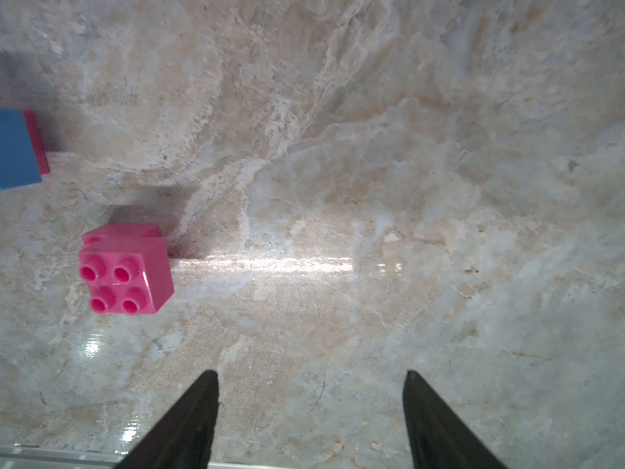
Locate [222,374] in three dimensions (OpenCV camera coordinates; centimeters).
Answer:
(-6.7, 9.7, 19.7)

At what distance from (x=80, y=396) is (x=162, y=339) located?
0.101 m

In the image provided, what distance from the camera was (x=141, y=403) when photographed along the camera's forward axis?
8.43 inches

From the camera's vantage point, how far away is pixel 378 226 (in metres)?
0.150

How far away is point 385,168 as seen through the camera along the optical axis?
5.46 inches

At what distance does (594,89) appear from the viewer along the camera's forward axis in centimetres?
12.0

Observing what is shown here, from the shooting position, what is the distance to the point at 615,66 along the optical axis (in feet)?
0.383

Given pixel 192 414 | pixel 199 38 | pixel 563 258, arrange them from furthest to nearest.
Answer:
pixel 563 258
pixel 199 38
pixel 192 414

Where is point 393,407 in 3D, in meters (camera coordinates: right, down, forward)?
(0.061, 0.120, 0.196)

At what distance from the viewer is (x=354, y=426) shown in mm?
205

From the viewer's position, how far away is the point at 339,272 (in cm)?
16.1

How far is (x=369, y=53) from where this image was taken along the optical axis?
0.401 feet

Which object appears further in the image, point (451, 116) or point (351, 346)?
point (351, 346)

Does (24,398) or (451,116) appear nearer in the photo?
(451,116)

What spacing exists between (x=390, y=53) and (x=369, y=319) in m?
0.139

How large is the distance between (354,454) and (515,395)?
129 mm

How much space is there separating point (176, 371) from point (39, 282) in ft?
0.353

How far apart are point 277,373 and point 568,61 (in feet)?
0.759

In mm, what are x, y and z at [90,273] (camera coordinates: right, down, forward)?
(-105, 17, 126)

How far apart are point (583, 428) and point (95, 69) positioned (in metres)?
0.374

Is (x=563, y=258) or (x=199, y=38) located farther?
(x=563, y=258)

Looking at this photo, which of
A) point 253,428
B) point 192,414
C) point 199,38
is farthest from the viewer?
point 253,428

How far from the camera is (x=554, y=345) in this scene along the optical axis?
6.59 inches
